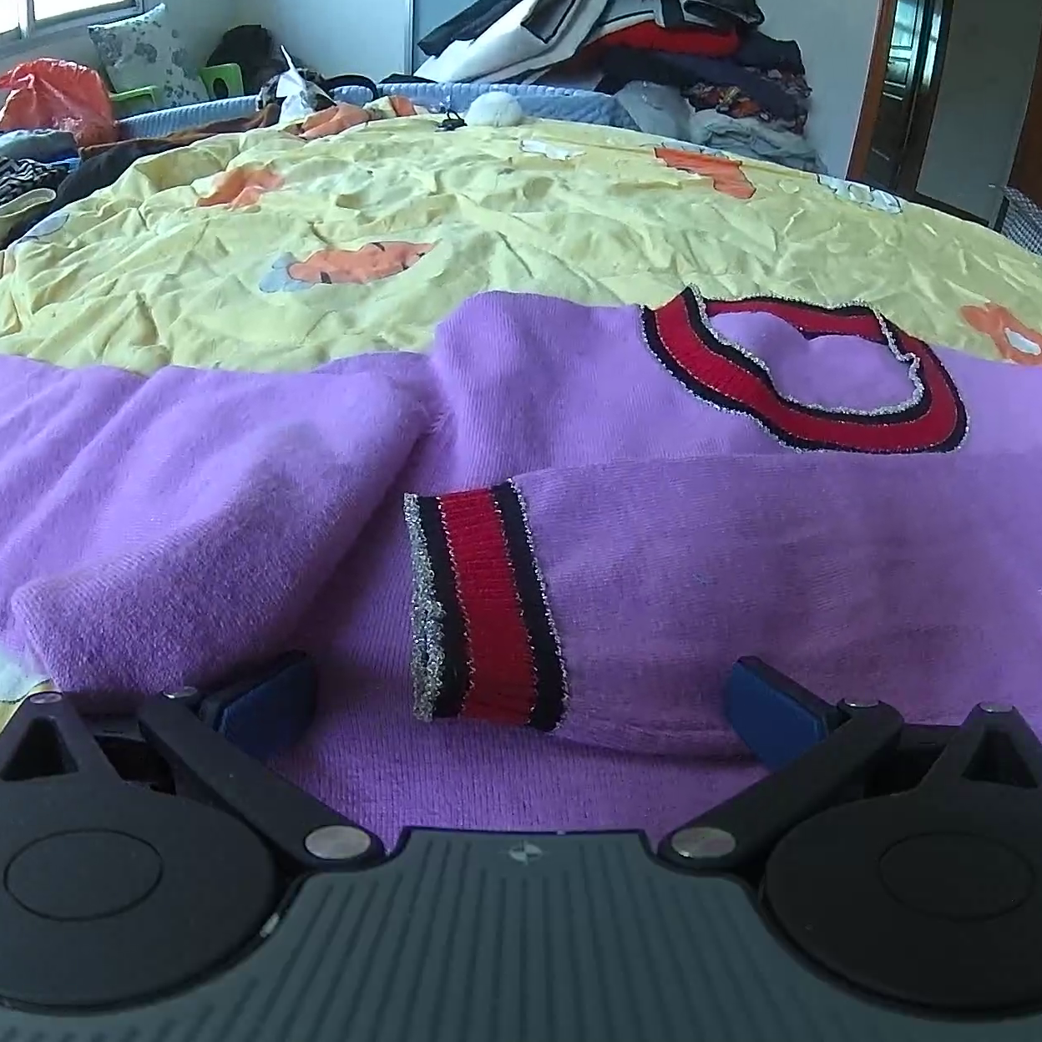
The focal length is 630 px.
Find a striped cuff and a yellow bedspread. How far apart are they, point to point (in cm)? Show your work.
Striped cuff: pixel (487, 655), depth ≈ 14.2 cm
Yellow bedspread: pixel (264, 248), depth ≈ 31.4 cm
Offset across the image ≈ 23.4 cm
Depth offset = 31.4 − 14.2 = 17.2 cm
Distance = √(offset across the image² + depth offset²) = √(23.4² + 17.2²) = 29.0 cm
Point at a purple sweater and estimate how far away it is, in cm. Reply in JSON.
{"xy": [547, 523], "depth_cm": 17.0}
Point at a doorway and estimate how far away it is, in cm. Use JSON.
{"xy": [983, 108], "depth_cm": 234.5}
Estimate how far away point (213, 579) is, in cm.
11.8
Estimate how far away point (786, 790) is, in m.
0.069
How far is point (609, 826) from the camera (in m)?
0.119
